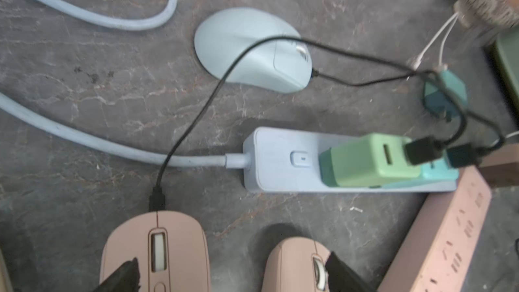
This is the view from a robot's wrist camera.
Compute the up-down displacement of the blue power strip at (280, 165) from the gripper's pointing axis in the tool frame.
0.3 cm up in the wrist view.
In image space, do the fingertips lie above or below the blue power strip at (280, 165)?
The fingertips appear below the blue power strip at (280, 165) in the photo.
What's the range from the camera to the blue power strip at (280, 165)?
The depth is 16.0 cm.
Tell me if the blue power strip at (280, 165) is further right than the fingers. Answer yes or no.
Yes
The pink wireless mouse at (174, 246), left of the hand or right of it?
That's left.
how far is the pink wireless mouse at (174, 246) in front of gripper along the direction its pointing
Approximately 2.6 cm.
